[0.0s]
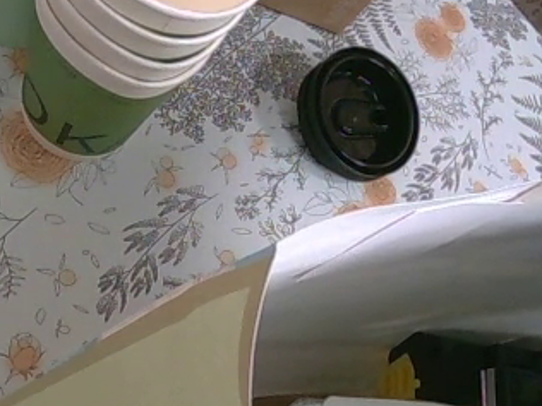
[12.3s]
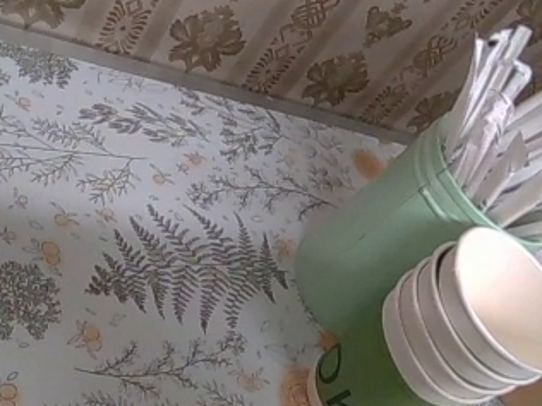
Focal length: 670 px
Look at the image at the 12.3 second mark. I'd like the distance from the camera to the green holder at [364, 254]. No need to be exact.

approx. 45 centimetres

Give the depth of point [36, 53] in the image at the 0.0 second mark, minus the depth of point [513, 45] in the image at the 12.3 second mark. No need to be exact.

-8 centimetres

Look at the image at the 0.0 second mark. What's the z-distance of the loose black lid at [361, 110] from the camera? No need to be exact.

approx. 48 centimetres

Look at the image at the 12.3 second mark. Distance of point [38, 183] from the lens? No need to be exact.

approx. 43 centimetres

